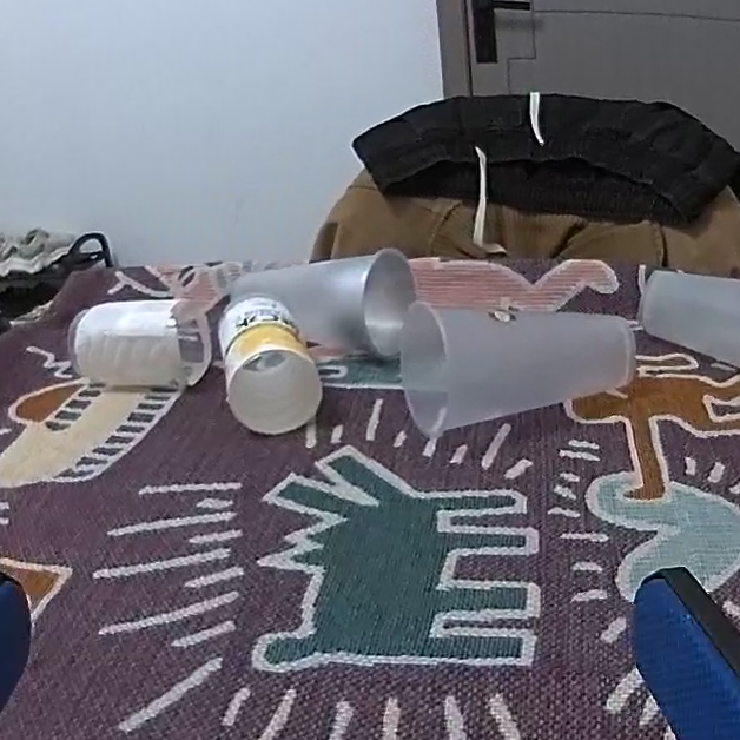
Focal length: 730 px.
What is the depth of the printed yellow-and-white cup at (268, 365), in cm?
47.3
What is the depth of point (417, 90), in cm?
176.8
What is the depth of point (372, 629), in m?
0.32
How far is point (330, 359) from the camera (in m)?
0.59
